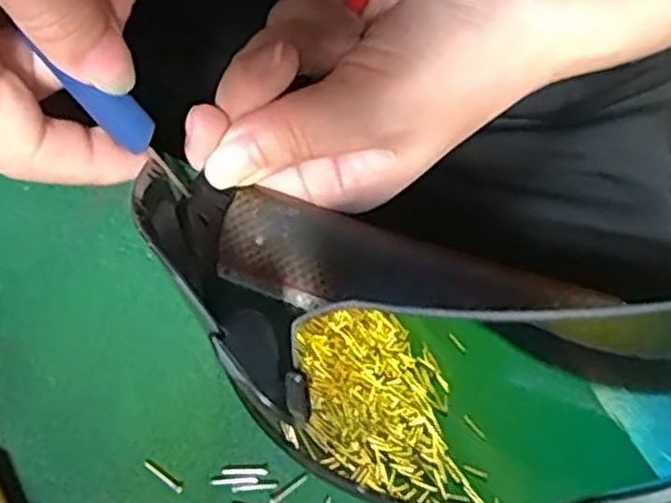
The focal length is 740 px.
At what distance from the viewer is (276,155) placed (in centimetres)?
21.7

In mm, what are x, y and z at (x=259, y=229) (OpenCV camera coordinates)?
(-23, -7, 218)

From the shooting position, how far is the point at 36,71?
184mm

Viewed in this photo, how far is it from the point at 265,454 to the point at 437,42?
4.76 inches

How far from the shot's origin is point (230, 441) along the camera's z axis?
0.650 feet

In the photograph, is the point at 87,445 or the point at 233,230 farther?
the point at 233,230

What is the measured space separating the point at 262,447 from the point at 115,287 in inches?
2.42

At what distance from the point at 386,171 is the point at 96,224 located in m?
0.09

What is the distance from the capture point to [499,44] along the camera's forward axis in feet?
0.70

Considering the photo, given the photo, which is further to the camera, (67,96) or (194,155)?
(194,155)

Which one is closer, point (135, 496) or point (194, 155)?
point (135, 496)

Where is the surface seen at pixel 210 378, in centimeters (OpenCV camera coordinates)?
(-3.5, 3.5, 20.2)

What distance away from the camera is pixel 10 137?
167 millimetres

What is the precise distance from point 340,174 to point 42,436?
0.372ft

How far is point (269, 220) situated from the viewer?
22.0 cm

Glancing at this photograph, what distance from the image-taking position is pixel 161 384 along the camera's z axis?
200 mm

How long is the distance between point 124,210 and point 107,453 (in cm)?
7.1

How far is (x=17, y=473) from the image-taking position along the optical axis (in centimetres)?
18.7

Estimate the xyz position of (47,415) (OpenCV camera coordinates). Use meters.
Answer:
(-0.078, 0.045, 0.193)

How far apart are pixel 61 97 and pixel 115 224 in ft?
0.14

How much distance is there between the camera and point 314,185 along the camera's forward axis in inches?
8.98
